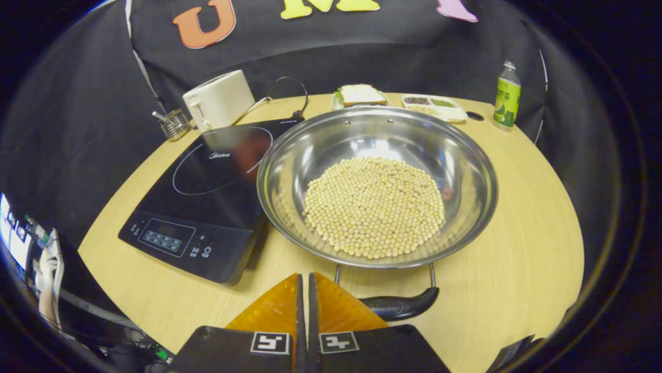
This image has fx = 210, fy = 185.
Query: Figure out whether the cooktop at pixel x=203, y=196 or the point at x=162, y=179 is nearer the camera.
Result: The cooktop at pixel x=203, y=196.
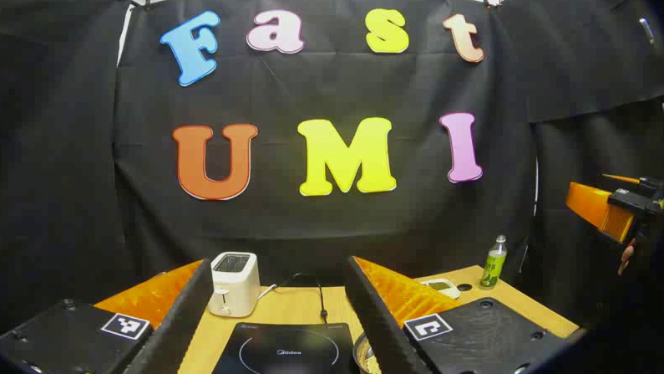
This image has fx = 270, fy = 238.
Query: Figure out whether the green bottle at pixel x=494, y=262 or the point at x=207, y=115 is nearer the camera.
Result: The green bottle at pixel x=494, y=262.
